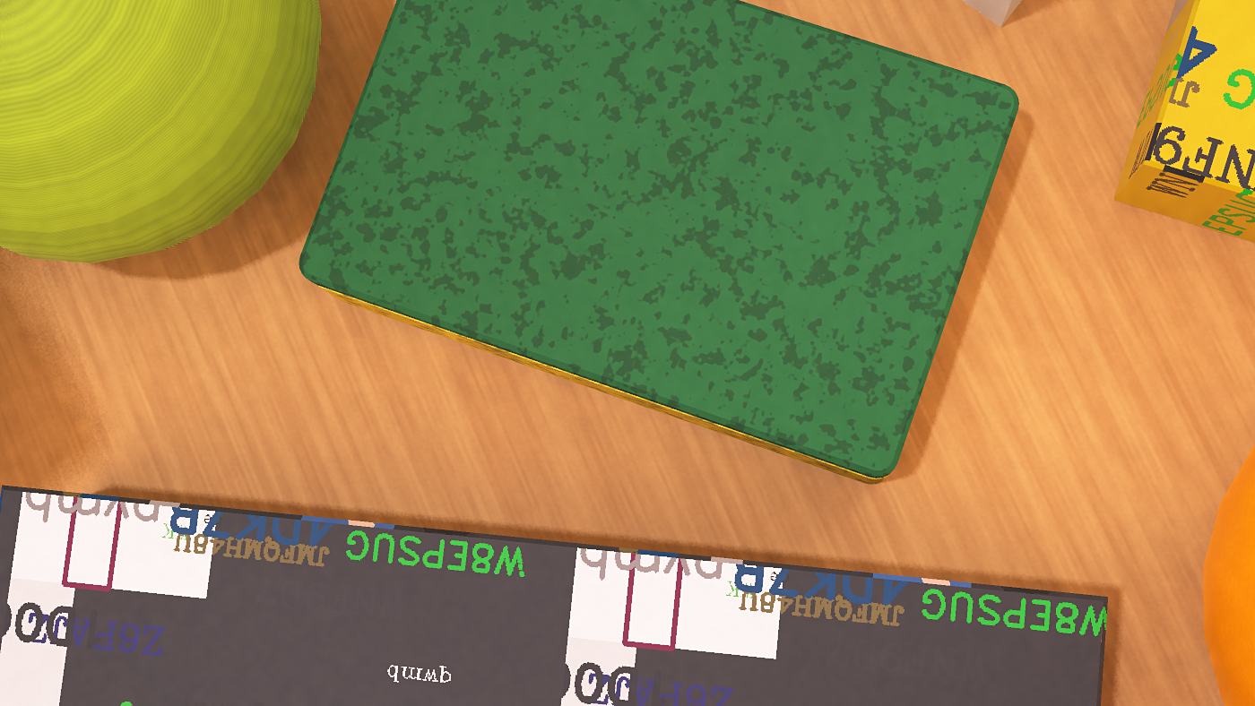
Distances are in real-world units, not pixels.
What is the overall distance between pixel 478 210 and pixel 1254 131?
134 mm

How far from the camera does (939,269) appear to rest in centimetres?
31.4

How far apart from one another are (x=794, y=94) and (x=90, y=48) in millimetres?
119

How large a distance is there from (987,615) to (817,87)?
0.316 ft

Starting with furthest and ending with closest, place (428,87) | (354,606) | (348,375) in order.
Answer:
(348,375)
(428,87)
(354,606)

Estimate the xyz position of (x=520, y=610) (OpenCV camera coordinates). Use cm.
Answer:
(-1.8, 4.3, 30.1)

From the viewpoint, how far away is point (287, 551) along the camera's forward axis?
0.305 meters

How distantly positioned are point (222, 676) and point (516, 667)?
0.050m

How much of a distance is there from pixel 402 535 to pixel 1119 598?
130 mm

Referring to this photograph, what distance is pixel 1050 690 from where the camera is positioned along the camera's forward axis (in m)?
0.292

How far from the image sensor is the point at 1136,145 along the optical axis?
33.0cm

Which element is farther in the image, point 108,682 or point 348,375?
point 348,375

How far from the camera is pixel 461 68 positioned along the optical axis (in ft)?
1.069

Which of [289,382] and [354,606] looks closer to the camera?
[354,606]

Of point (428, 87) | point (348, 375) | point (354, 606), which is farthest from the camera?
point (348, 375)

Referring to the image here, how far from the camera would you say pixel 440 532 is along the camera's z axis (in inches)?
11.95

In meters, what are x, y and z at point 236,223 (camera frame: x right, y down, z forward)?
(-0.076, -0.025, 0.353)

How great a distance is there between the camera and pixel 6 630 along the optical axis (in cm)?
30.7

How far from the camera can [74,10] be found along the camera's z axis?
282mm

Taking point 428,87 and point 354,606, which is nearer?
point 354,606

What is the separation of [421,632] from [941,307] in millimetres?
104

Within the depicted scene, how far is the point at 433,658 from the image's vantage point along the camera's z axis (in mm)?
301

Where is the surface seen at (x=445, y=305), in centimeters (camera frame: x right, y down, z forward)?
(-3.2, -0.8, 32.1)
